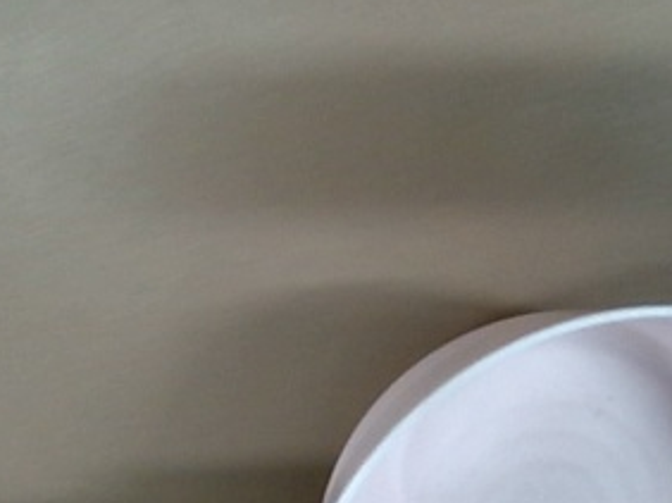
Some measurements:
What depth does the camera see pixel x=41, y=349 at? 19.5 cm.
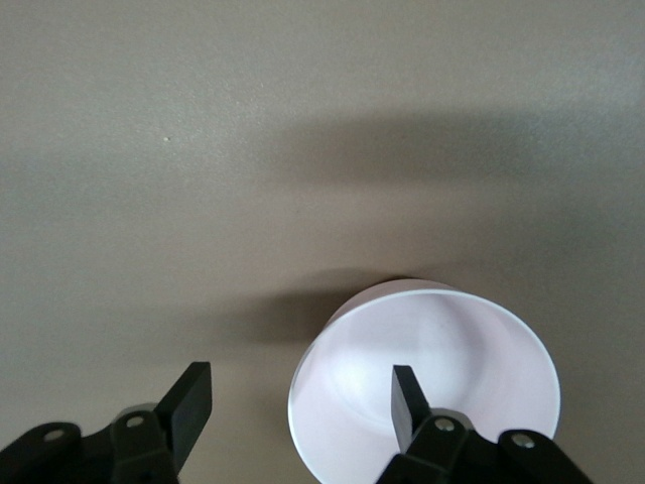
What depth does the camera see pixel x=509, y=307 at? 19.9 cm.
